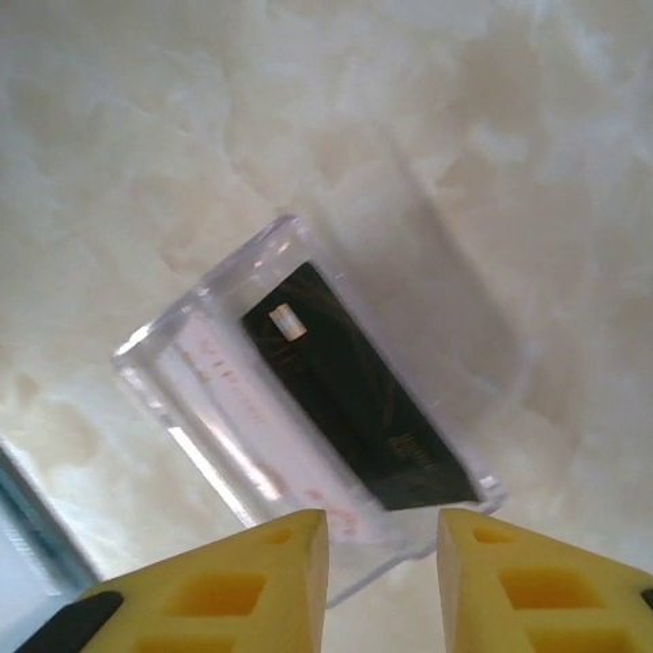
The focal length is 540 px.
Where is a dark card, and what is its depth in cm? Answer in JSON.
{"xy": [301, 327], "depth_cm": 15.6}
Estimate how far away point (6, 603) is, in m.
0.186
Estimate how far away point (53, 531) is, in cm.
19.5
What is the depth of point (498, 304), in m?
0.217
